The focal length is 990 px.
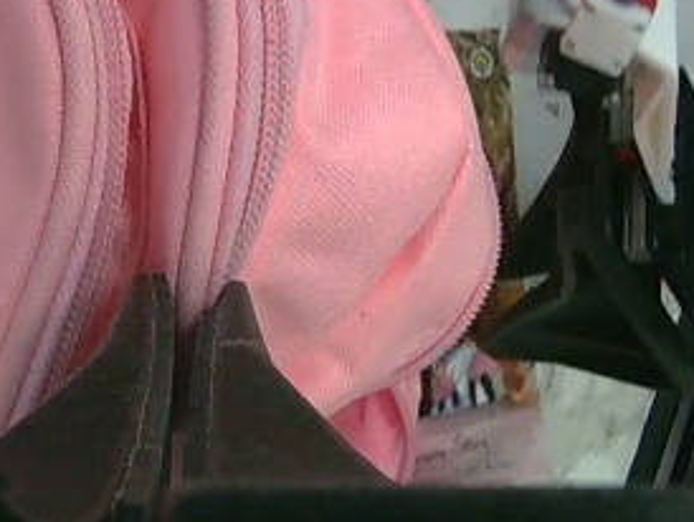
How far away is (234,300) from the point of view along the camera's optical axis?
133 mm

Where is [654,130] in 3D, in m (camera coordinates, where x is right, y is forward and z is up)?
(0.093, 0.311, 0.040)

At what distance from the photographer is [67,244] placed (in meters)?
0.138

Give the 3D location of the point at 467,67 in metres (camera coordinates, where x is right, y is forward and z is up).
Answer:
(0.052, 0.436, 0.085)

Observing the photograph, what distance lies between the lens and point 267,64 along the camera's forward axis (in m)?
0.139

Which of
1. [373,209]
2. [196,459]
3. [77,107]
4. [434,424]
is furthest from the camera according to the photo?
[434,424]

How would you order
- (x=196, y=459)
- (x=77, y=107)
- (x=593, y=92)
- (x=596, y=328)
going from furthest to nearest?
(x=596, y=328)
(x=593, y=92)
(x=77, y=107)
(x=196, y=459)

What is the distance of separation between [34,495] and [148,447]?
0.048 feet

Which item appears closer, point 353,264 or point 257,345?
point 257,345

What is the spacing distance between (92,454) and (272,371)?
28 mm

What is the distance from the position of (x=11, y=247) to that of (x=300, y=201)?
0.043 meters

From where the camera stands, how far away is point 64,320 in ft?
0.464

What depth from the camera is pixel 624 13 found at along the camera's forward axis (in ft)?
0.923

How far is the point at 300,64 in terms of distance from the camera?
0.479 ft

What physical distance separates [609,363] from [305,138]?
0.271 m

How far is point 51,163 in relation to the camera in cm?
13.7

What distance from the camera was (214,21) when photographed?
13.5cm

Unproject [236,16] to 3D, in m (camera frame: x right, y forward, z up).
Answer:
(-0.016, 0.137, 0.034)

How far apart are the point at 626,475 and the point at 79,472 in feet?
1.478

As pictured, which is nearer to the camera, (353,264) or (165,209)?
(165,209)

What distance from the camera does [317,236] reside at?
0.500 ft

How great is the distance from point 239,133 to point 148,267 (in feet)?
0.077

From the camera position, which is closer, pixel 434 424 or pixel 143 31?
pixel 143 31
